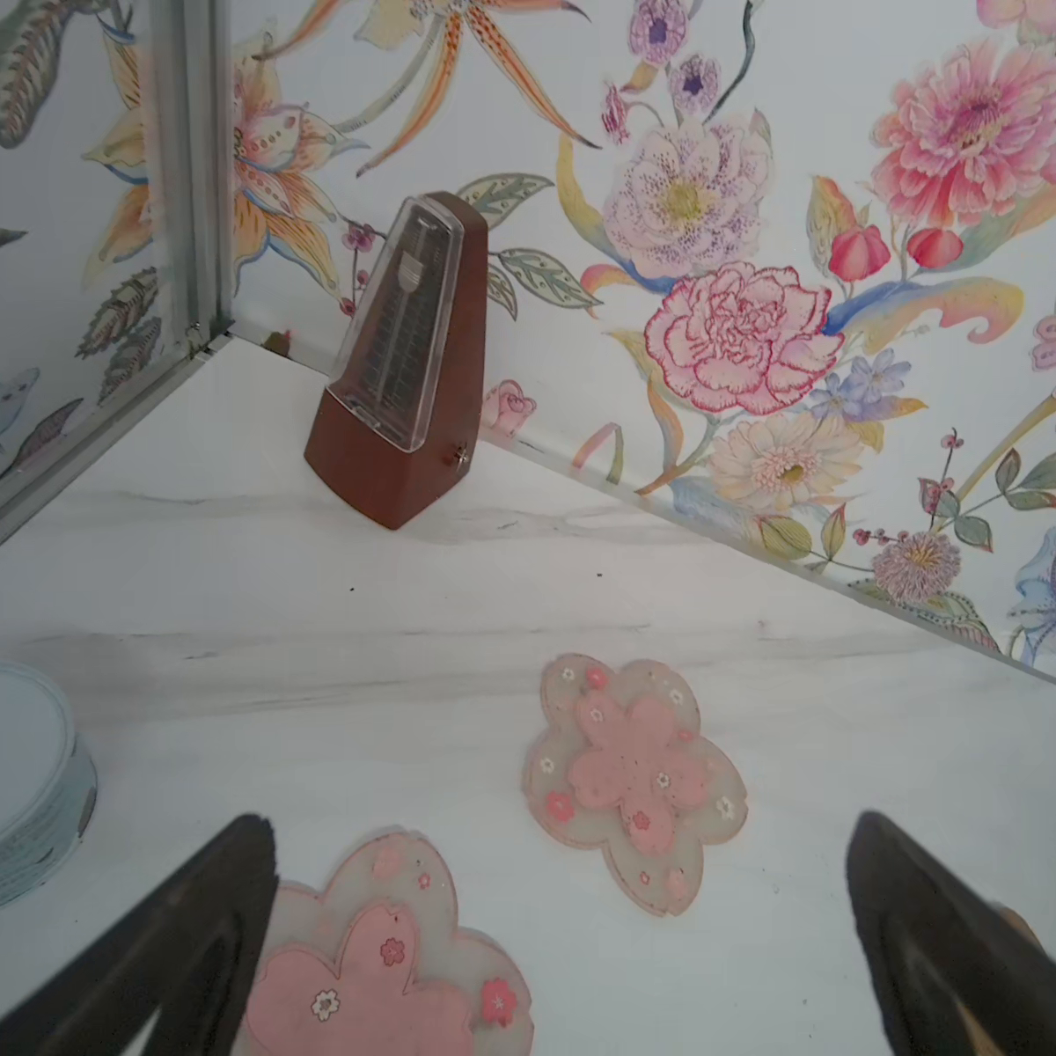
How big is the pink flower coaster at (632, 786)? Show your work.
Physical size ≈ 14.2 cm
Opposite edges: (542, 696), (723, 841)
Apparent size = sqrt((723 - 542)^2 + (841 - 696)^2) = 232 px
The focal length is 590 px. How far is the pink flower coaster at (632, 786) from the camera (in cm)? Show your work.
Depth = focal length * physical size / apparent size = 590 * 14.2 / 232 = 36.1 cm
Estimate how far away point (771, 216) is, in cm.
44.5
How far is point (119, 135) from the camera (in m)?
0.40
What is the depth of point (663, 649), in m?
0.46
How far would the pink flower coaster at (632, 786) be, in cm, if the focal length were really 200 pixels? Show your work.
Depth = focal length * physical size / apparent size = 200 * 14.2 / 232 = 12.2 cm
